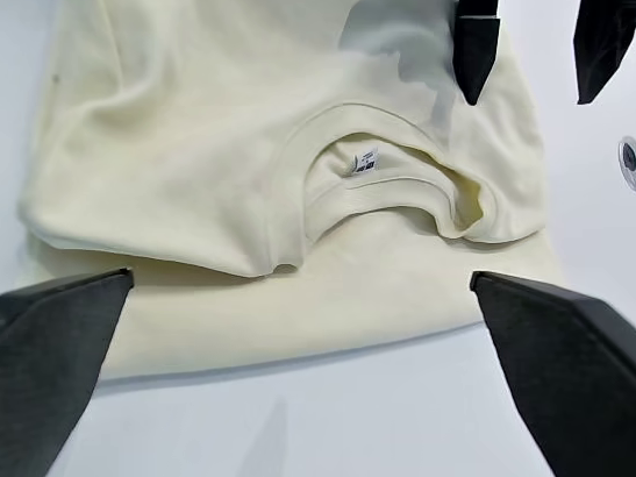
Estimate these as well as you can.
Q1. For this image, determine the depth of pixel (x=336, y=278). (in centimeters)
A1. 18.6 cm

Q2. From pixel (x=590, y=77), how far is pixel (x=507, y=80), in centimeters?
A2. 8.6 cm

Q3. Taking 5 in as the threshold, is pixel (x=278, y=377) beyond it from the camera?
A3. yep

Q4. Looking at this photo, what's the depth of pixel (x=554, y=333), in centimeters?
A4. 6.7 cm

